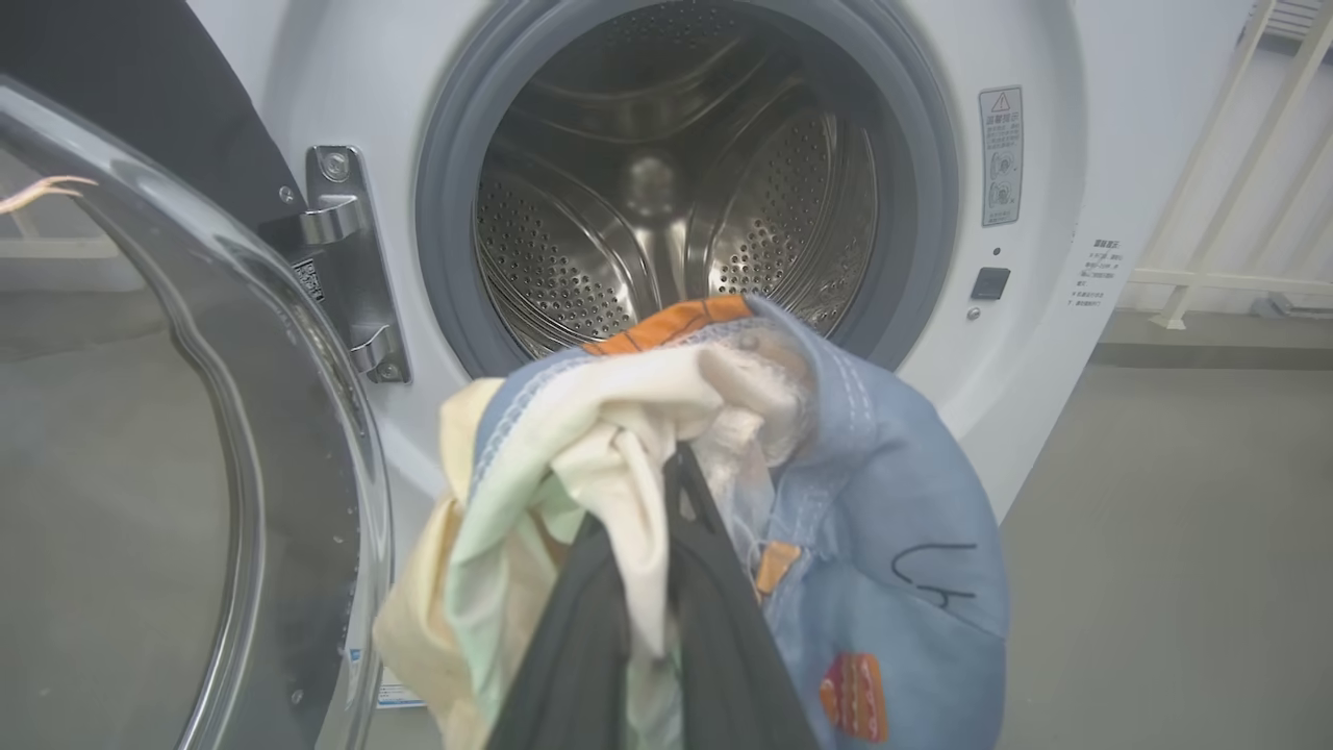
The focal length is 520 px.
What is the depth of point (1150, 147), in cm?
28.9
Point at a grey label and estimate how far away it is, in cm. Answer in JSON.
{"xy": [1002, 100], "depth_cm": 28.3}
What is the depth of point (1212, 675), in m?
0.566
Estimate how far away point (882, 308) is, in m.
0.356
